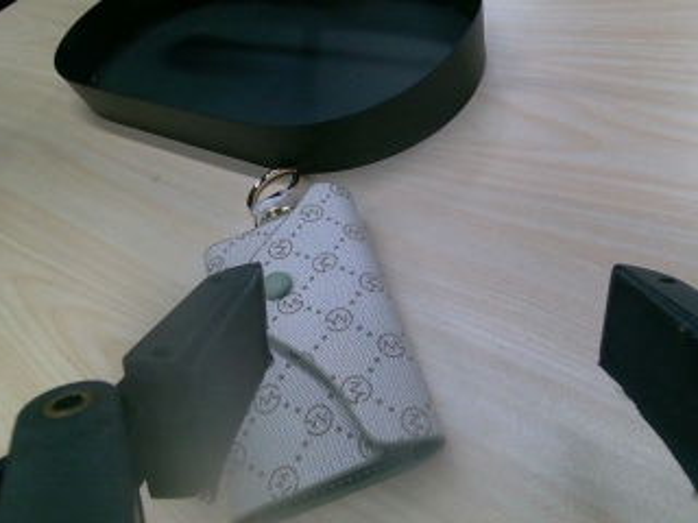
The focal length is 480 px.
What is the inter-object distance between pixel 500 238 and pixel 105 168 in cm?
22.8

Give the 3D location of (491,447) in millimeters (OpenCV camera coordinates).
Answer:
(42, 55, 137)

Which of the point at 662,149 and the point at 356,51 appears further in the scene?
the point at 356,51

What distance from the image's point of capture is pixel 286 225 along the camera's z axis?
17.6 cm

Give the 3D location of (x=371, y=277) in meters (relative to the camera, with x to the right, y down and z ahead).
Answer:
(0.008, 0.005, 0.158)

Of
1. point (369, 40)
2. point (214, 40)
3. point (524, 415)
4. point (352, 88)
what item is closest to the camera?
point (524, 415)

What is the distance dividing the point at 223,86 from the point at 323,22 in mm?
77

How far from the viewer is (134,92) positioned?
1.083 feet

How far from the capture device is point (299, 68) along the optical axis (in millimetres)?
284

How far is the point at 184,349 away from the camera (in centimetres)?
6.9

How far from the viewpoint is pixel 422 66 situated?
0.249 meters

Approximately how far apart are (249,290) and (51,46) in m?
0.441

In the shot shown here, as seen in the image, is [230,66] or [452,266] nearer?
[452,266]

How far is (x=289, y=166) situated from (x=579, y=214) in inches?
5.21

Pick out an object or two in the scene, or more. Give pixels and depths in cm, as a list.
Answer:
- pouch [352,360]: 13.6 cm

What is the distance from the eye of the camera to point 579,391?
0.138m

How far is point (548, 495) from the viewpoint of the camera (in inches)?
4.94

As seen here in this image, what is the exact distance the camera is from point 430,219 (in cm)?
19.3
